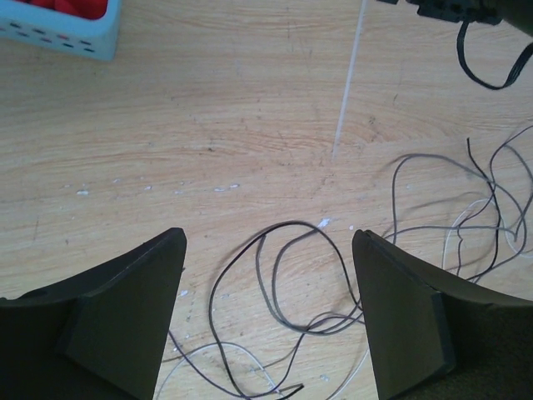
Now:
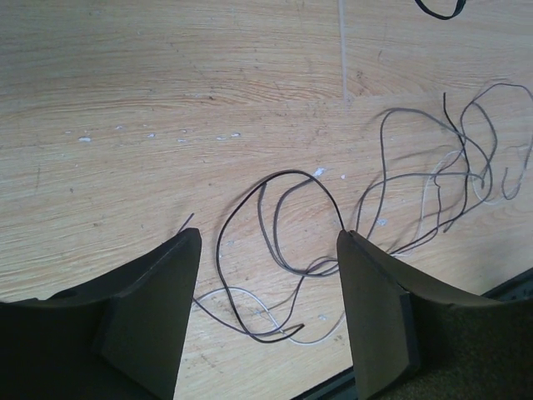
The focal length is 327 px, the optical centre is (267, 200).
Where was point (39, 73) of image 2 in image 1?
[44, 131]
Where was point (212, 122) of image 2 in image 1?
[211, 173]
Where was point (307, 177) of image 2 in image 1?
[311, 229]
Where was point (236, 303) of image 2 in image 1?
[229, 359]
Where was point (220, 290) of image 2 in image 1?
[212, 345]
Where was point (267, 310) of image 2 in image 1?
[263, 368]
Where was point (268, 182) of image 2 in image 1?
[268, 233]
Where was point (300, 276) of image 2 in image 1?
[300, 333]
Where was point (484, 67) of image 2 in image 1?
[518, 107]
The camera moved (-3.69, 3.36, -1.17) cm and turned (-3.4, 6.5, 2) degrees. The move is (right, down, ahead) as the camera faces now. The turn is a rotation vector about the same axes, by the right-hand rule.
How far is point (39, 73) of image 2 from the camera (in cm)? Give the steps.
Match in image 1: (44, 131)
Lens distortion: small
Corrected for the turn = (44, 131) rotated by (3.4, -6.5, -2) degrees = (-22, 112)
Shift in x = -22 - 39 = -61 px
Pixels from centre = -22 - 267 = -289 px
Depth = (focal length * move right - pixels from centre * move ahead) / shift = (327 * (-3.69) - (-289) * (-1.17)) / (-61) = (-1206.63 - 338.13) / (-61) = -1544.76 / (-61) = 25.3 cm
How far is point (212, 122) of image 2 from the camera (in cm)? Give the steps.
Match in image 1: (211, 173)
Lens distortion: small
Corrected for the turn = (211, 173) rotated by (3.4, -6.5, -2) degrees = (170, 155)
Shift in x = 170 - 212 = -42 px
Pixels from centre = 170 - 267 = -97 px
Depth = (focal length * move right - pixels from centre * move ahead) / shift = (327 * (-3.69) - (-97) * (-1.17)) / (-42) = (-1206.63 - 113.49) / (-42) = -1320.12 / (-42) = 31.4 cm
